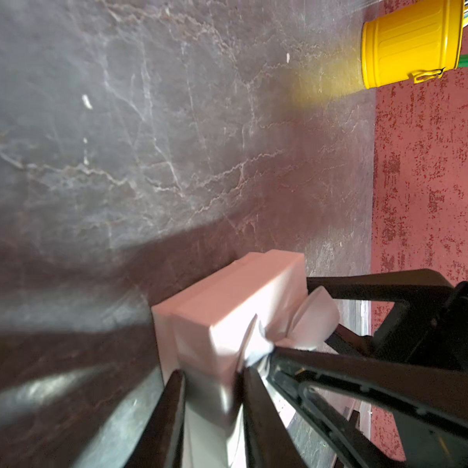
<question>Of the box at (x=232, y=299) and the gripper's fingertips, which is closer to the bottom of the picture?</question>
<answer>The gripper's fingertips</answer>
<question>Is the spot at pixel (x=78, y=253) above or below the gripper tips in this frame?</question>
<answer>Above</answer>
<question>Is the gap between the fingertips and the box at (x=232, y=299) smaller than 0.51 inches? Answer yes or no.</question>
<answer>No</answer>
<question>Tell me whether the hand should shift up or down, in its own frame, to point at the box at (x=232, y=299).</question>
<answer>Up</answer>
